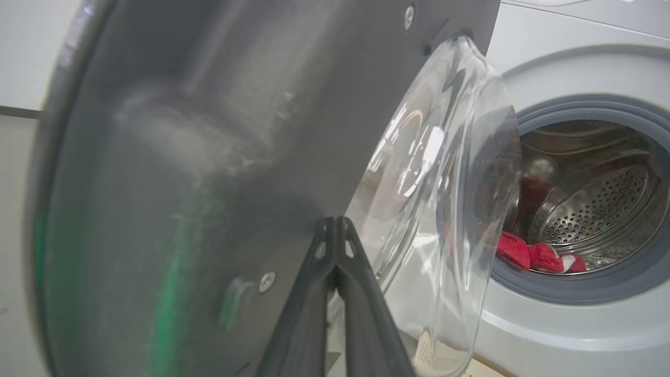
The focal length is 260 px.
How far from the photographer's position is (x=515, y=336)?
17.76 inches

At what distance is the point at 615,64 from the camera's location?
10.99 inches

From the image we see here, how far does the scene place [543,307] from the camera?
1.408 ft

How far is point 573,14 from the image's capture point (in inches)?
12.32

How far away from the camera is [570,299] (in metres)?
0.433

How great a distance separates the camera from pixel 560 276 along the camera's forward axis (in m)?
0.454

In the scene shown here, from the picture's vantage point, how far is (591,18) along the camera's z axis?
0.993ft
